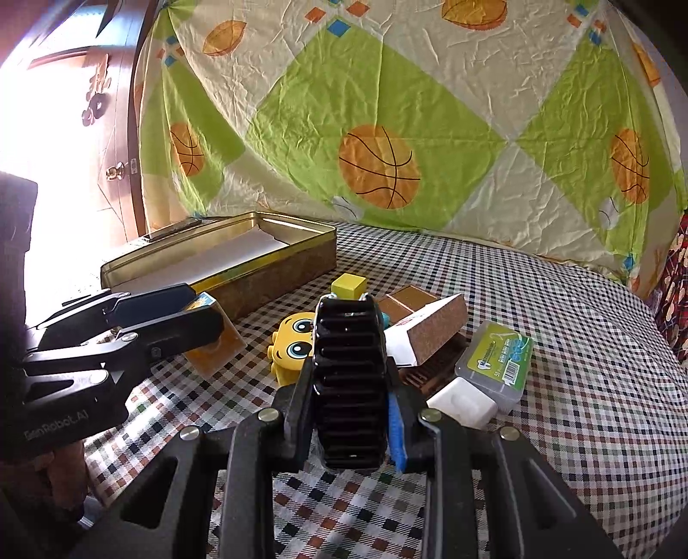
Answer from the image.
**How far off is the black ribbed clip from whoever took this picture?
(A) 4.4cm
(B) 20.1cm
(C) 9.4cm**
(C)

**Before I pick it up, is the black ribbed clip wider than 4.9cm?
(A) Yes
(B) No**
(B)

